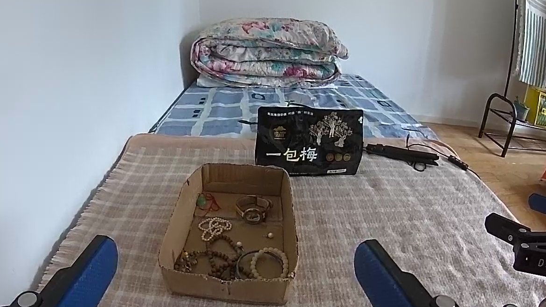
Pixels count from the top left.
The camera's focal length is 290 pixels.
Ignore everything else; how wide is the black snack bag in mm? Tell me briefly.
Roughly 145 millimeters.
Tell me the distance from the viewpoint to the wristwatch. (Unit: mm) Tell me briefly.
Approximately 509 millimeters.
